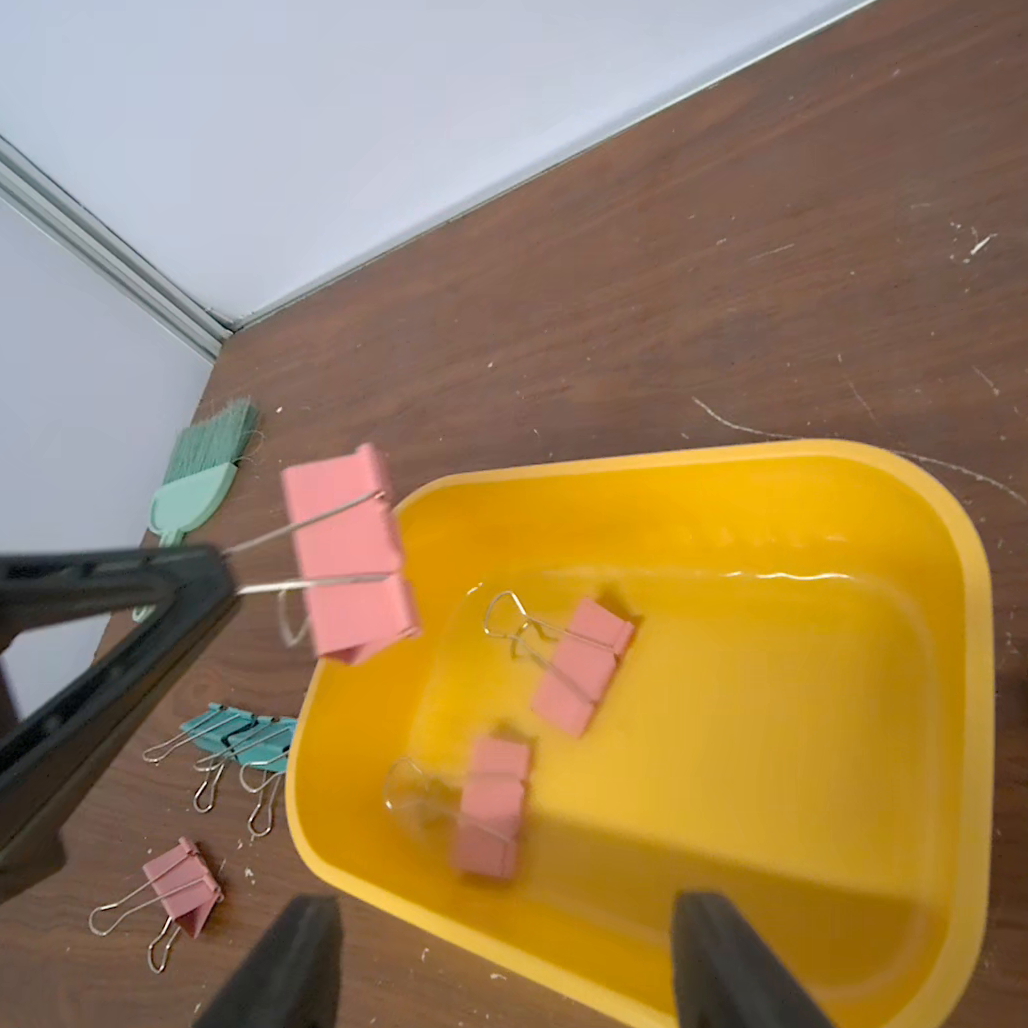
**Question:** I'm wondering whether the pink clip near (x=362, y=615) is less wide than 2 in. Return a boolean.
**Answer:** True

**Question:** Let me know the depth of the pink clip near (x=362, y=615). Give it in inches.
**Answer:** 7.2 in

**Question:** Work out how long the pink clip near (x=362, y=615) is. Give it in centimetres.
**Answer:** 5.4 cm

